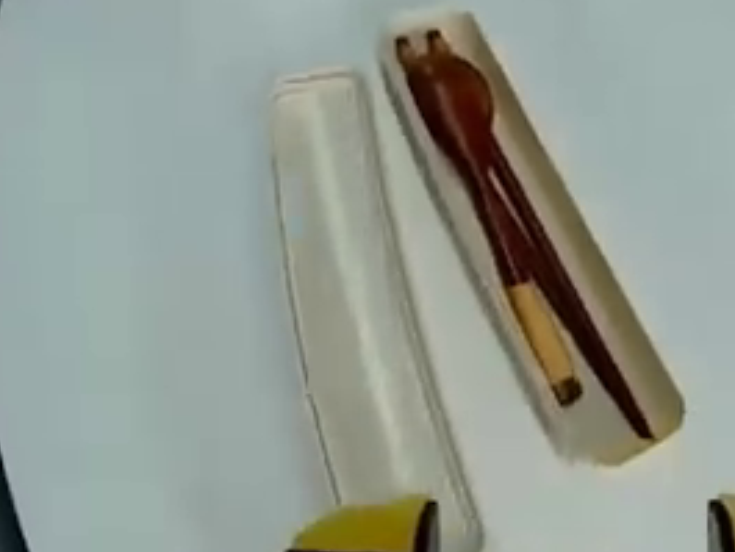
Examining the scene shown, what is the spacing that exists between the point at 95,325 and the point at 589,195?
0.811 ft

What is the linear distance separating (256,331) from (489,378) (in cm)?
10.2

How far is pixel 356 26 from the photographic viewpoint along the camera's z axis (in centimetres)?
31.4

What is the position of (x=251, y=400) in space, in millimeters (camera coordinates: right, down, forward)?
(-51, 51, 241)

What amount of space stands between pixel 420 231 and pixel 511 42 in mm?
132

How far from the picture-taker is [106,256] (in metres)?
0.266

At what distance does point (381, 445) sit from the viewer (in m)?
0.232

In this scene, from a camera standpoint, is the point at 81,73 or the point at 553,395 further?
the point at 81,73

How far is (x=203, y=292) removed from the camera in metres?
0.259

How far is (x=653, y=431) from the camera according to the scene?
8.30 inches

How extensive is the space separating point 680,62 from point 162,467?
35.8 cm

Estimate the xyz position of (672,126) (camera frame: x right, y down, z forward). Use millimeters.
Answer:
(167, -85, 287)

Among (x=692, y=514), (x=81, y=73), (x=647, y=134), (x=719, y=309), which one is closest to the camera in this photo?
(x=692, y=514)

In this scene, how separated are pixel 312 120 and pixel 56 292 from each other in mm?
155

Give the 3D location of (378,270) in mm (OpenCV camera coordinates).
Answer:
(5, -2, 259)

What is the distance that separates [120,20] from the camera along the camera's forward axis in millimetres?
324

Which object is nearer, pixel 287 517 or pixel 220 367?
pixel 287 517

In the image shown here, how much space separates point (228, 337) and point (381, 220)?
0.284 feet

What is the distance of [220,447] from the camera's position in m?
0.234

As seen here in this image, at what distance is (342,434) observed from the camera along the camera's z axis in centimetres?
23.4

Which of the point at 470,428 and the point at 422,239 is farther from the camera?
the point at 422,239

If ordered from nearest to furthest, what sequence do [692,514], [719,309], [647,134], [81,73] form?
[692,514]
[719,309]
[647,134]
[81,73]

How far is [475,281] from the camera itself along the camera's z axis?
0.256m
